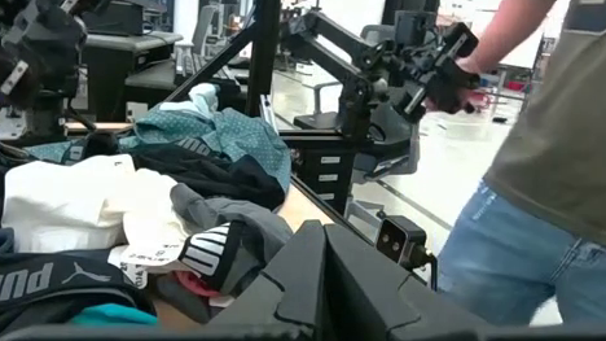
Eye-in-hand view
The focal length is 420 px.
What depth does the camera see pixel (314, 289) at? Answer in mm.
69

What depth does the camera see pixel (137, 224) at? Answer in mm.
323

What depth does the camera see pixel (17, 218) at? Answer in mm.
335

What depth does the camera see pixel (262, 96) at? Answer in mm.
806

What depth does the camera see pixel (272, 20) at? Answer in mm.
769

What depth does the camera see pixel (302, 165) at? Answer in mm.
937

